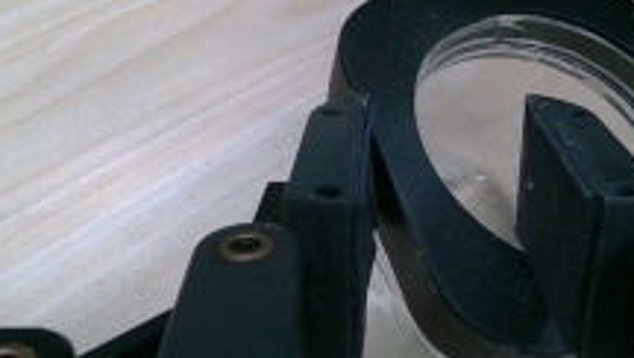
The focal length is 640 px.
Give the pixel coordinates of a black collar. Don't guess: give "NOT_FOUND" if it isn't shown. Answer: [430, 66]
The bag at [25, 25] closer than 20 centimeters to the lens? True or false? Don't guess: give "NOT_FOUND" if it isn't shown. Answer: NOT_FOUND
